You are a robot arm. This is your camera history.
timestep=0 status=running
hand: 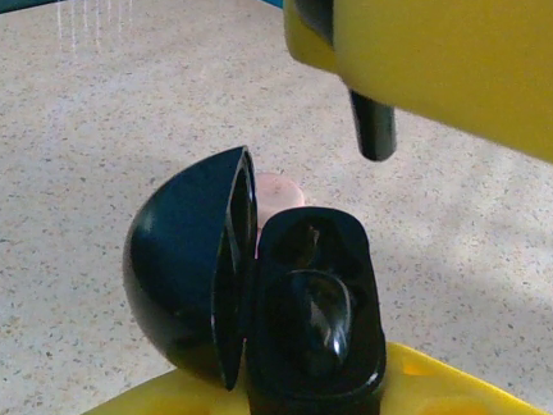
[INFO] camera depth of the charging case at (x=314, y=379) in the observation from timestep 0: 0.065 m.
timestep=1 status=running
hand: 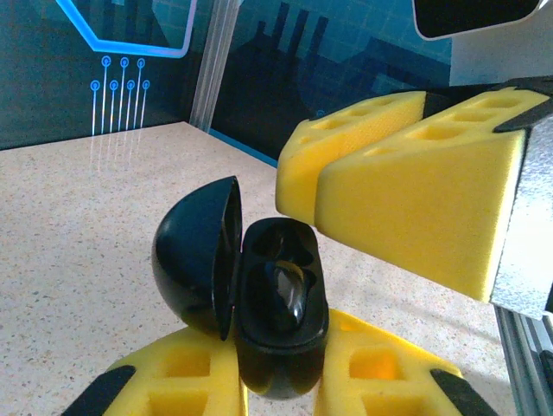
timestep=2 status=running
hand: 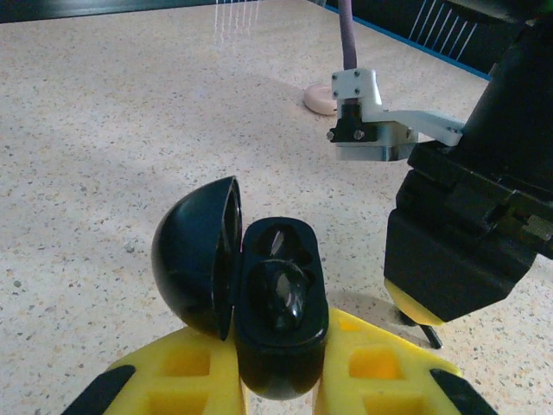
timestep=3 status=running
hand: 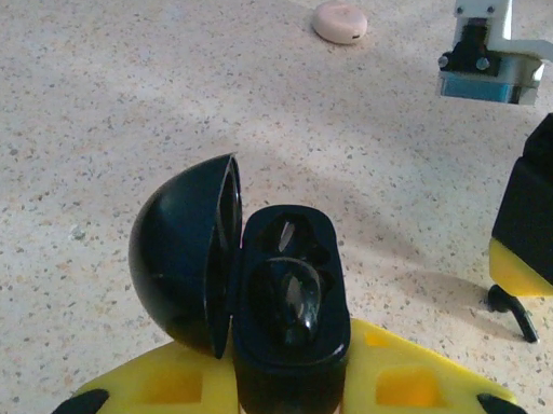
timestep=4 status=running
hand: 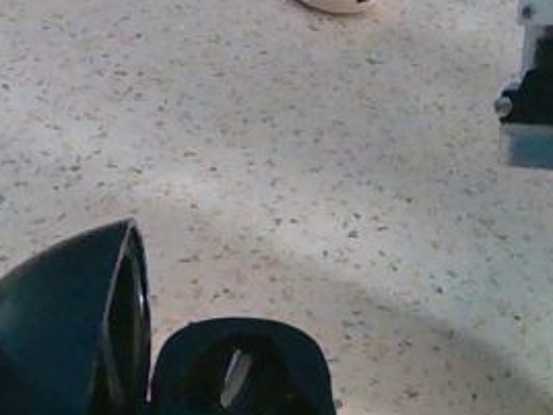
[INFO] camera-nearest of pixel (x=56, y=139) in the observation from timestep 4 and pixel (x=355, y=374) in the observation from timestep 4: Pixel (x=355, y=374) in the observation from timestep 4.
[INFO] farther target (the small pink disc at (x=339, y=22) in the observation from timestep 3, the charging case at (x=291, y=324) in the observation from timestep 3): The small pink disc.
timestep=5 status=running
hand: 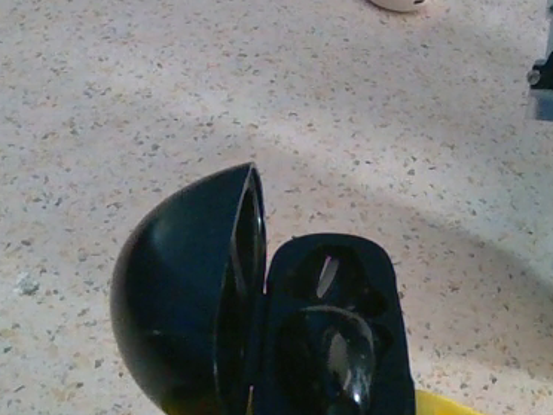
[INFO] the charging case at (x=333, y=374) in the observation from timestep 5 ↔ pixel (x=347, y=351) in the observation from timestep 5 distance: 0.003 m.
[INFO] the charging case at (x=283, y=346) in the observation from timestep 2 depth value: 0.062 m.
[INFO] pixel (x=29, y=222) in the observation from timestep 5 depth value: 0.231 m.
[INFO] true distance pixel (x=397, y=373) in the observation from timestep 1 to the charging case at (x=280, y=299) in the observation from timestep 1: 0.026 m.
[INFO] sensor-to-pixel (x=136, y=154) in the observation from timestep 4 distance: 0.287 m.
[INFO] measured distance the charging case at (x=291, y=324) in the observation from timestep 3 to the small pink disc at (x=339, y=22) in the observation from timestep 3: 0.347 m.
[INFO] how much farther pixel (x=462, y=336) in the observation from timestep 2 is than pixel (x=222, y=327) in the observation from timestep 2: 0.157 m.
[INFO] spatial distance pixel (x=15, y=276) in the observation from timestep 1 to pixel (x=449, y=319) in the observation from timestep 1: 0.506 m.
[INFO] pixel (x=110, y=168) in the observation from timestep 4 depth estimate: 0.279 m.
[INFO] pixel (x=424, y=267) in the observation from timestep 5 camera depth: 0.237 m.
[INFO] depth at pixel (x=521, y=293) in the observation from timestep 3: 0.197 m.
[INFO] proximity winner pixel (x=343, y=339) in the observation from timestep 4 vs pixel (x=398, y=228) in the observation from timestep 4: Pixel (x=343, y=339) in the observation from timestep 4.
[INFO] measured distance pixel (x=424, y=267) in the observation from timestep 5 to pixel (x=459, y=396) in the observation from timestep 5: 0.056 m.
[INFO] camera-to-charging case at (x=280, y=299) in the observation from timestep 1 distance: 0.065 m.
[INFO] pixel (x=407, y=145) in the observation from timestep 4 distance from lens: 0.325 m.
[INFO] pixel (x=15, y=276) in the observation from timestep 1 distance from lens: 0.302 m.
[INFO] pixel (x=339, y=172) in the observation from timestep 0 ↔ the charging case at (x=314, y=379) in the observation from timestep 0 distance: 0.363 m.
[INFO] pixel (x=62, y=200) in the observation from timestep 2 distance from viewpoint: 0.248 m.
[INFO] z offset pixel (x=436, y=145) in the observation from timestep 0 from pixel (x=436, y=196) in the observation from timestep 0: 0.064 m.
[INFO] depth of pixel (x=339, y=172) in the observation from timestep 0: 0.421 m.
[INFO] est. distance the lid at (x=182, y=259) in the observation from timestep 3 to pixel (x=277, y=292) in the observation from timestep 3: 0.016 m.
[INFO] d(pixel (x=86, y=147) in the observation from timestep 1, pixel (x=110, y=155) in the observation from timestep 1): 0.039 m.
